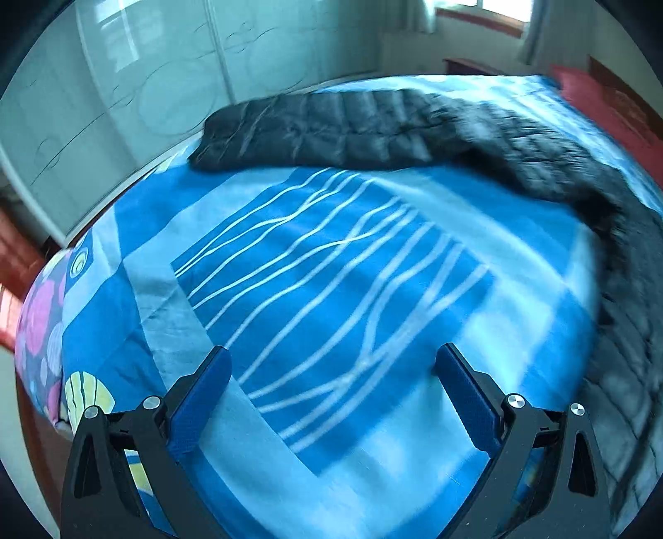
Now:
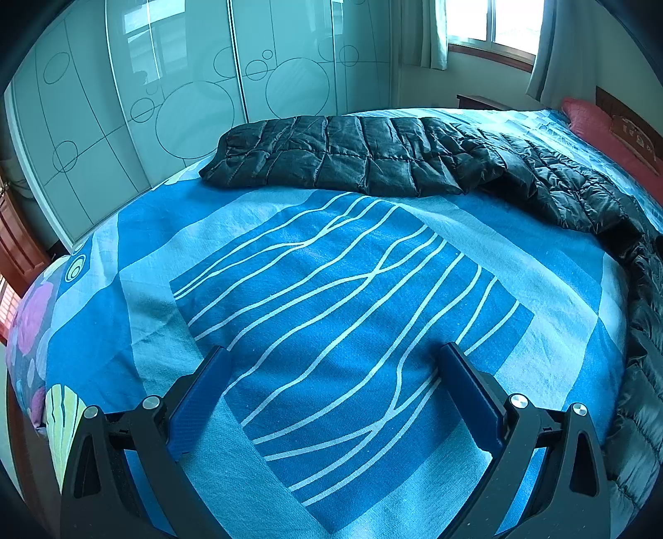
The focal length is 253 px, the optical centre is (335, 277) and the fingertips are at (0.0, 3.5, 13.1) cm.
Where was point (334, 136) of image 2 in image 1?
[312, 114]
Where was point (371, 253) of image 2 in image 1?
[346, 224]
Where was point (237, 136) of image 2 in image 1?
[220, 120]
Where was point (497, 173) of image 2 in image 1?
[466, 146]
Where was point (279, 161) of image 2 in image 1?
[261, 142]
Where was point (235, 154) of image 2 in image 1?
[220, 138]
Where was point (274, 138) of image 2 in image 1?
[255, 119]
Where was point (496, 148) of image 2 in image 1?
[470, 120]
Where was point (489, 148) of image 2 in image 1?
[463, 121]
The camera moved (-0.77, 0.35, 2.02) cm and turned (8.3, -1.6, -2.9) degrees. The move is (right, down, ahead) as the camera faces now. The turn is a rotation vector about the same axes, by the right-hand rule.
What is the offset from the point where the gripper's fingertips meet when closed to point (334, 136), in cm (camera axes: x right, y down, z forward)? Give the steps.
Match in image 1: (312, 114)
Lens distortion: too large to triangulate
Depth by eye ≈ 21.0 cm
Right of the camera ≈ 0.0 cm
Down from the camera ≈ -13.2 cm
Offset = (right, down, depth) − fingertips = (0.0, -13.2, 21.0) − (0.0, 3.5, 13.1) = (0.0, -16.7, 7.9) cm
If I closed now, would that point be between the fingertips? no
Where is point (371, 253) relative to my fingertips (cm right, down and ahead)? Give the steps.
Match in image 1: (346, 224)
Lens distortion: small
With the camera's turn undone = (346, 224) rotated by (-8.3, 1.6, 2.9) degrees = (355, 262)
Parallax in x = 355 − 371 = -16 px
Pixels from centre = 355 − 335 = 20 px
Depth = (focal length × move right − pixels from centre × move ahead) / parallax = (253 × (-0.77) − 20 × 2.02) / (-16) = (-194.81 − 40.4) / (-16) = -235.21 / (-16) = 14.7 cm
Right of the camera = (x − centre x) × depth / focal length = (371 − 335) × 14.7 / 253 = 2.1 cm
Down from the camera = (y − centre y) × depth / focal length = (253 − 277) × 14.7 / 253 = -1.4 cm
Offset = (right, down, depth) − fingertips = (2.1, -1.4, 14.7) − (0.0, 3.5, 13.1) = (2.1, -4.9, 1.6) cm
If I closed now, would that point be between the fingertips? no
